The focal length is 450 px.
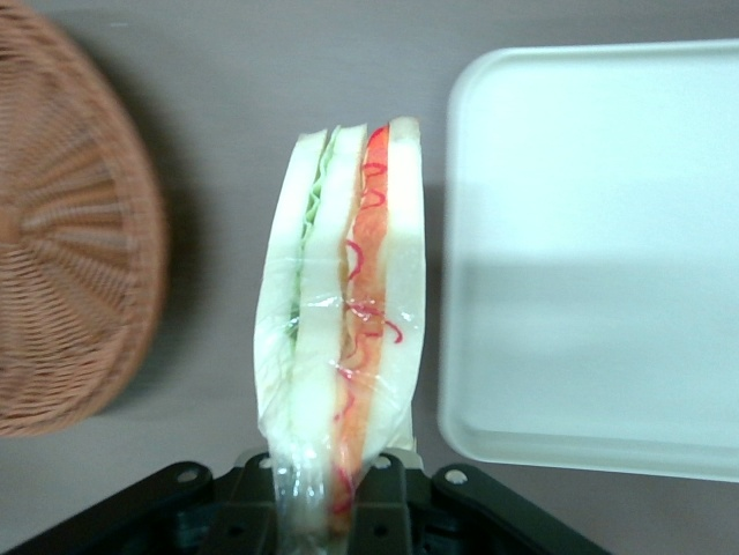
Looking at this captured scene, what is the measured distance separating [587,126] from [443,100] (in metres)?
0.087

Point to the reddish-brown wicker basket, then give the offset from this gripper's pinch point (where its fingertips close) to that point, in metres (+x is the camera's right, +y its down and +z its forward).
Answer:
(65, 243), offset (-0.208, -0.081, 0.155)

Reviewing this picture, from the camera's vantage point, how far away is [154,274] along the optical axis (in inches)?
10.38

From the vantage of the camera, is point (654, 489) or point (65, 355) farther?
point (65, 355)

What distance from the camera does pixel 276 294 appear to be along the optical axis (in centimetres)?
12.8

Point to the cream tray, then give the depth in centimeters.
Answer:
(601,256), 28.0 centimeters

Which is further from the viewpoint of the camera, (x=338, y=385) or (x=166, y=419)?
(x=166, y=419)

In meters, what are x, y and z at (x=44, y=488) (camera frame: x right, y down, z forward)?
(-0.287, 0.179, 0.390)

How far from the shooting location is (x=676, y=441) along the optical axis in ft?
0.981

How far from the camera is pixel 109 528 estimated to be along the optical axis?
0.092 meters

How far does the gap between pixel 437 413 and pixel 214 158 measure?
23.5cm

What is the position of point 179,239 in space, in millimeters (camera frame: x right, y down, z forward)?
(-137, -31, 317)

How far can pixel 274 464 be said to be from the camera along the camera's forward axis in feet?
0.373

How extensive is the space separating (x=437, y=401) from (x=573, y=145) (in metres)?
0.191

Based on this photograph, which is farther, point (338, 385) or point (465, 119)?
point (465, 119)

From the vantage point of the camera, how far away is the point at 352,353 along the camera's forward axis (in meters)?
0.121

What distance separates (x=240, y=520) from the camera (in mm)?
88

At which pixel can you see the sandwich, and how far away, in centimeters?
[343, 325], 12.3 centimeters

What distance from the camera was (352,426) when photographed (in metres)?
0.112

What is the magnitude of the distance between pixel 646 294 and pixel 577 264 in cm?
4.7
